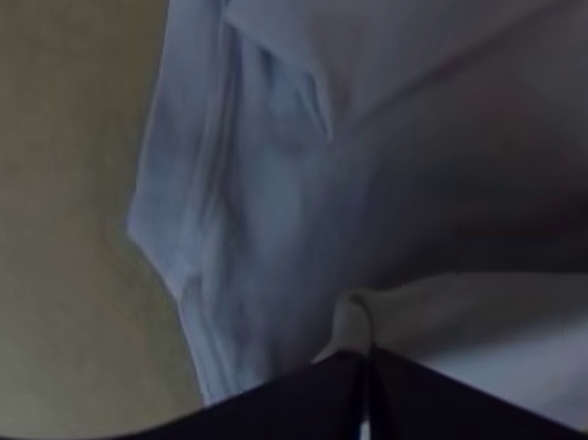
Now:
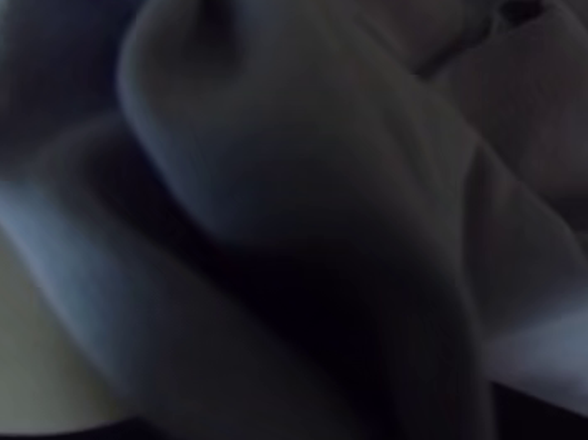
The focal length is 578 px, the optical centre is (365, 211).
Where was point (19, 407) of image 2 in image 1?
out of view
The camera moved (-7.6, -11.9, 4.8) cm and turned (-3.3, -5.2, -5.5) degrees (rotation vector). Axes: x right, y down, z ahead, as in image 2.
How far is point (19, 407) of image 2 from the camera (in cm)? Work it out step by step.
In image 1: out of view, so can't triangulate
Estimated depth: about 12.2 cm
